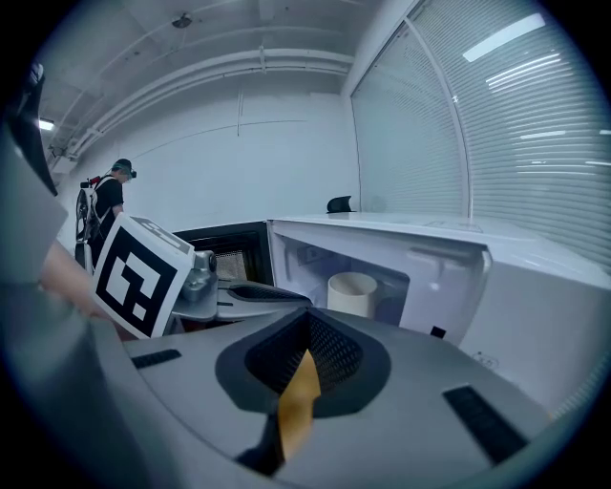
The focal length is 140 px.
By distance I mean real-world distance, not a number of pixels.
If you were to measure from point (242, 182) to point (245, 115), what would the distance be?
950mm

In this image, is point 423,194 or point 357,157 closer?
point 423,194

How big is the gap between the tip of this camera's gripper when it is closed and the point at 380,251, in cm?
8.1

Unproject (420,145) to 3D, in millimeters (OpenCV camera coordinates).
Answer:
(705, -598, 661)

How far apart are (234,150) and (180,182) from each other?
2.766 feet

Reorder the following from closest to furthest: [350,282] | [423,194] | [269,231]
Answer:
[350,282] → [269,231] → [423,194]

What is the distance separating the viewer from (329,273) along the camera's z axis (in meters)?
0.470

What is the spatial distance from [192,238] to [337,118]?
7.025ft

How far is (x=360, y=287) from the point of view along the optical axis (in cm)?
24.6

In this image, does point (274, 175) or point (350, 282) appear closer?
point (350, 282)

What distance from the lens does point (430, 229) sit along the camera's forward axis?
78mm

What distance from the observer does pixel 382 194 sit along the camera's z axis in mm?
1171

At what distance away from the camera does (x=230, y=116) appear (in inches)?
55.45

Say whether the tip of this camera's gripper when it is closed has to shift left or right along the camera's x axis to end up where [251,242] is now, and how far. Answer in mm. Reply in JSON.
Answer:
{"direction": "left", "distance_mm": 122}

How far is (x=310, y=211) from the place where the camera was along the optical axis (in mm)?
1710

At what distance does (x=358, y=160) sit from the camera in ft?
4.806

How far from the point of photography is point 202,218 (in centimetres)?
157.5

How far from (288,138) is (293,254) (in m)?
1.753

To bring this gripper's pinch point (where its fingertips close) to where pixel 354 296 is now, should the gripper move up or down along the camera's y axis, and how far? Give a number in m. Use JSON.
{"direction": "down", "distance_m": 0.028}

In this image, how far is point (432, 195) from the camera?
2.188 ft

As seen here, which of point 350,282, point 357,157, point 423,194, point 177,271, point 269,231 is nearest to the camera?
point 177,271

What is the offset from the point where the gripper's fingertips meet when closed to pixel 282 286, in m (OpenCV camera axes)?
(-0.060, 0.065, 0.263)

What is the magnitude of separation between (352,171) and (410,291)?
175.4 centimetres

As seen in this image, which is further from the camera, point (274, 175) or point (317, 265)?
point (274, 175)

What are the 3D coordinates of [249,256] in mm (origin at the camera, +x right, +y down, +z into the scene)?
(-138, 36, 330)

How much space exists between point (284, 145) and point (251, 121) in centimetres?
57.6

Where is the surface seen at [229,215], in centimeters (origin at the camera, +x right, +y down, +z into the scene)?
(-94.2, -31.8, 161.4)
